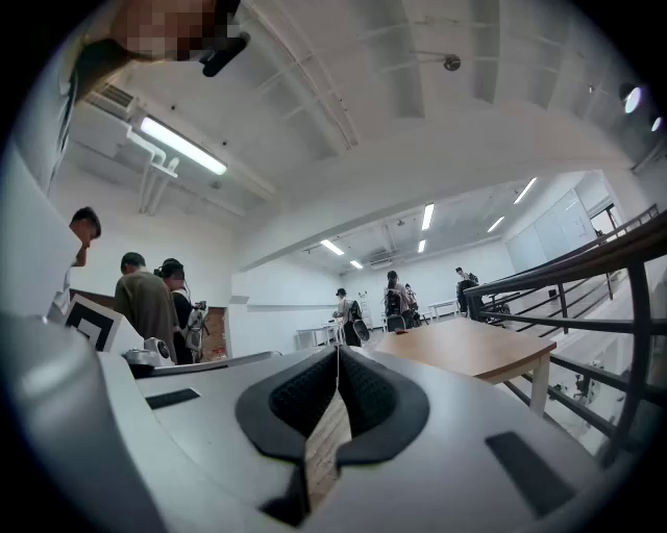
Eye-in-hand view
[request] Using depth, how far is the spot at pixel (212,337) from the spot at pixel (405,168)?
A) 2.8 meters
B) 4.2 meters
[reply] B
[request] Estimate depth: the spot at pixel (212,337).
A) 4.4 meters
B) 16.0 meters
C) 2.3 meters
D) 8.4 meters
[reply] C
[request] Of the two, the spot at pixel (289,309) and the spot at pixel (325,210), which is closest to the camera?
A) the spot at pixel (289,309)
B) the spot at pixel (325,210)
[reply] B
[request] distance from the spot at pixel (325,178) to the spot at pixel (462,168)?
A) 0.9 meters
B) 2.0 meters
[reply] B
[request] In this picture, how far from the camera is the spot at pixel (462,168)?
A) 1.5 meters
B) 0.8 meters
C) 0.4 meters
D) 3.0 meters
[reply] A
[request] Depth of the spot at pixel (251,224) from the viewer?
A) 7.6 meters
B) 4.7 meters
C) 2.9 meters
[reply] C
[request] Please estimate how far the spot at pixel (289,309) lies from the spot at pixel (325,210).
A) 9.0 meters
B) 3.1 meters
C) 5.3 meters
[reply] B
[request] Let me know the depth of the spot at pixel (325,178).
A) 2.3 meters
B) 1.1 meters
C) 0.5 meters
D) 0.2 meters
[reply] A
